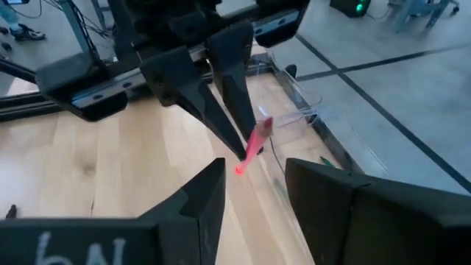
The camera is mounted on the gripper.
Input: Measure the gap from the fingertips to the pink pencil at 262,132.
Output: 1.9 centimeters
